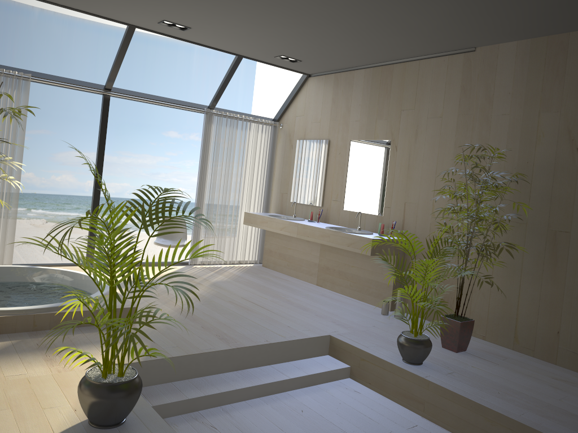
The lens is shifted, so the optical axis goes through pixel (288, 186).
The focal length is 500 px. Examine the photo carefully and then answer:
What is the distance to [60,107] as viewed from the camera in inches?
592

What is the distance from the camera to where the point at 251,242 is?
7.18m

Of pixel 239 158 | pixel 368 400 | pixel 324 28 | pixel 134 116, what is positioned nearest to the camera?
pixel 368 400

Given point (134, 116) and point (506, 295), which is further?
point (134, 116)

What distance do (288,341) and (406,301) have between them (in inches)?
72.2

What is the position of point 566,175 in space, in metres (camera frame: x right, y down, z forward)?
(2.29, -0.09, 4.12)

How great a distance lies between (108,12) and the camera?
501 centimetres

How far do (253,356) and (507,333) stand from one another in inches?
90.4

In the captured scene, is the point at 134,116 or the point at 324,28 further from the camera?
the point at 134,116

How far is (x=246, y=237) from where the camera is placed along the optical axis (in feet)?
23.2

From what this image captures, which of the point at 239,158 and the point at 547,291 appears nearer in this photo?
the point at 547,291

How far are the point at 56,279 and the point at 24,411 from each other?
8.73 feet

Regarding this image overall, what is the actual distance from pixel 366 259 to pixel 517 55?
2.59m

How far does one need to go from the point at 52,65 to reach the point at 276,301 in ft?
42.0

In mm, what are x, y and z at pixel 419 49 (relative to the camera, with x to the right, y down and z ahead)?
(1344, -1413, 5160)

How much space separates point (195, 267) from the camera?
6.59 m

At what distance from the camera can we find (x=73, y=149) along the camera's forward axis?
603 inches

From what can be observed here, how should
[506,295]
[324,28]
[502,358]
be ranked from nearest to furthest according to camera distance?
[502,358]
[506,295]
[324,28]

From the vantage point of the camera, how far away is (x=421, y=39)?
4796 millimetres

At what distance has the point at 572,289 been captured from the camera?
13.2 feet

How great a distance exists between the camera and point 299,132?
22.9ft

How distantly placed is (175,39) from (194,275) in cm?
1223

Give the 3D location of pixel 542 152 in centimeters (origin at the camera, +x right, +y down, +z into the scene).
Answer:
(218, -29, 429)
